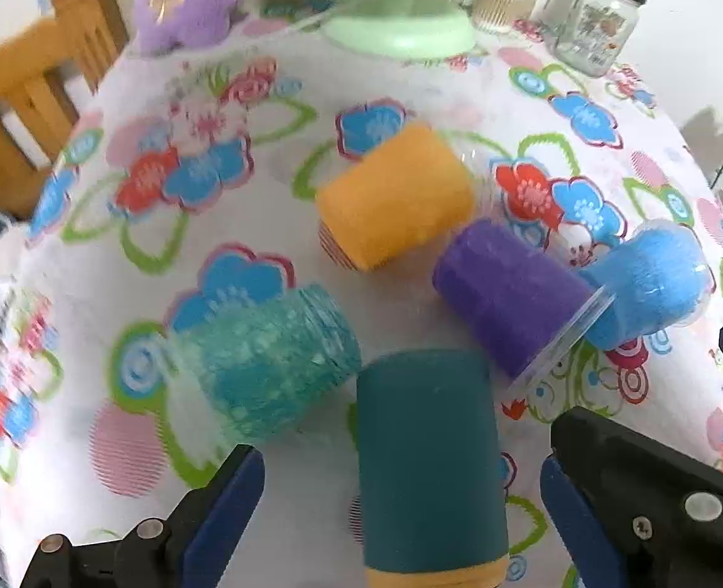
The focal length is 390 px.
<question>Based on this photo, what's the distance between the purple cup seen at (509, 296) and the glittery teal cup seen at (269, 359)? Answer in millimetres. Number only.</question>
<answer>111</answer>
<question>is the camera less than 300 millimetres away from the glittery teal cup seen at (269, 359)
(Y/N)</question>
<answer>Y</answer>
<question>If you stretched a string from the green desk fan seen at (402, 25) straight to the dark teal cup seen at (428, 471), how long would it be? Answer in millimetres. Number only.</question>
<answer>405</answer>
<question>Can you tell how far the blue cup seen at (647, 289) is from the camera? Answer in millimetres. Number only.</question>
<answer>176</answer>
<question>Checking: how far is the purple cup seen at (509, 296) from my camera right now? Answer in millimetres. Number only.</question>
<answer>170</answer>
<question>Find the depth of the green desk fan seen at (402, 25). Answer in millimetres. Number only.</question>
<answer>334</answer>
<question>For this image, determine the depth of pixel (678, 94). Answer in millimetres. Number only.</question>
<answer>480</answer>
